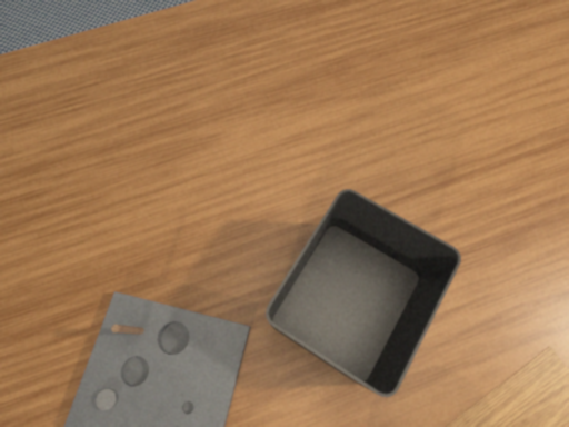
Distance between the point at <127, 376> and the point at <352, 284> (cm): 21.4
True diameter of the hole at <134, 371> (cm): 2.4
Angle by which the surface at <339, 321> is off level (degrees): 0
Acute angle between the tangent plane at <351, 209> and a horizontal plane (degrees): 90
